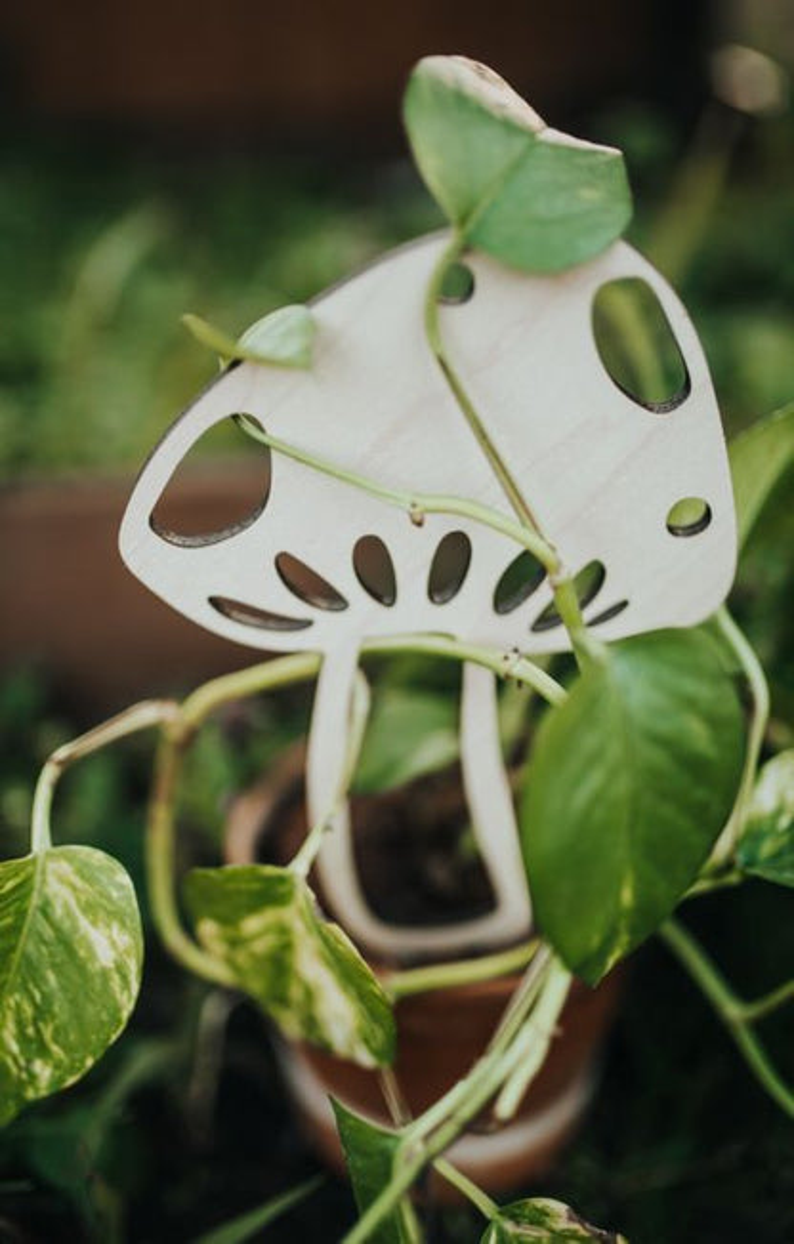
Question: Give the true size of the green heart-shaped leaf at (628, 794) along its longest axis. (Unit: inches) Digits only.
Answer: 2.6

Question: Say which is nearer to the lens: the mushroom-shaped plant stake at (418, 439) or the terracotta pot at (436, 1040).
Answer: mushroom-shaped plant stake

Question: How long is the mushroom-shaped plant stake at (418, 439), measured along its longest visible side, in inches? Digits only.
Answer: 6.6

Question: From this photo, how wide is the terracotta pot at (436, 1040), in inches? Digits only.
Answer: 4.6

